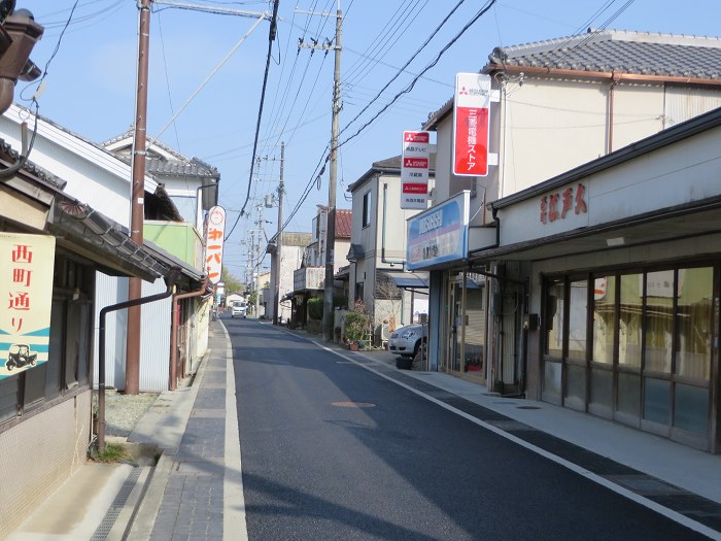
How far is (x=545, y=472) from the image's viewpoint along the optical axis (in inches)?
382

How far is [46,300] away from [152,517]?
3014mm

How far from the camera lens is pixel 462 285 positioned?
22047mm

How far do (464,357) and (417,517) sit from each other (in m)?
14.7

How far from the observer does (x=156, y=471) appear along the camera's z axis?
30.8 ft

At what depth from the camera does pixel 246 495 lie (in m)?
8.31

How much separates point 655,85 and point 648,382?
850cm

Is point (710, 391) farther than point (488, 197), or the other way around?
point (488, 197)

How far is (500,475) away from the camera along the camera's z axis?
372 inches

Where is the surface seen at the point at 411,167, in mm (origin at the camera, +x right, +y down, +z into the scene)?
(1481, -2993, 23672)

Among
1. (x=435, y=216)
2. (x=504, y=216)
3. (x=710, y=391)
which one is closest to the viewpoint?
(x=710, y=391)

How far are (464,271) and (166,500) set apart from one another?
14767 mm

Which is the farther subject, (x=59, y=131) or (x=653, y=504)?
(x=59, y=131)

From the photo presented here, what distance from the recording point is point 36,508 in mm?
7531

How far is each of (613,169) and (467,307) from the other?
31.4ft

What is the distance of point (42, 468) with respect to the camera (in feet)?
25.3

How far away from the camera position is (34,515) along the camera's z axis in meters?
7.38

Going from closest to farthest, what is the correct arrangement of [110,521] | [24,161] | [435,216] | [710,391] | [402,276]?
[24,161]
[110,521]
[710,391]
[435,216]
[402,276]

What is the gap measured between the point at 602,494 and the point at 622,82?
1237 centimetres

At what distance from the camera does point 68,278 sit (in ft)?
28.6

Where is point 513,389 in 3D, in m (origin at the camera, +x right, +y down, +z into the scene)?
(3.42, 2.65, 18.22)

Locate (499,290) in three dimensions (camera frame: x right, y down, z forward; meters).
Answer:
(3.11, 0.44, 18.31)

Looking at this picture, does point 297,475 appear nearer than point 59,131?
Yes
